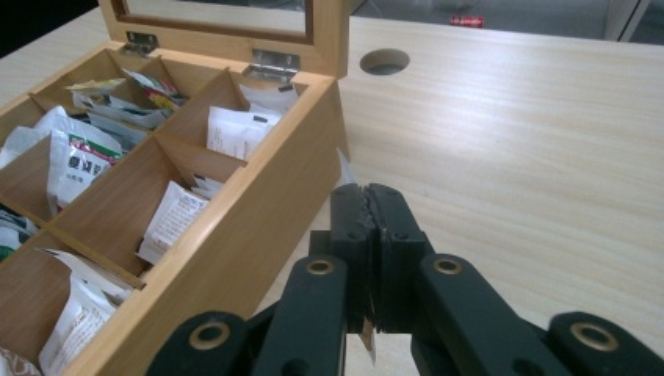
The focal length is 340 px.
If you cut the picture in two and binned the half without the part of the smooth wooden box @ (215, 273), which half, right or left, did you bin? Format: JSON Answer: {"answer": "right"}
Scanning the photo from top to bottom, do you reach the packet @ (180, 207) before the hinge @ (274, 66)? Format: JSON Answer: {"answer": "no"}
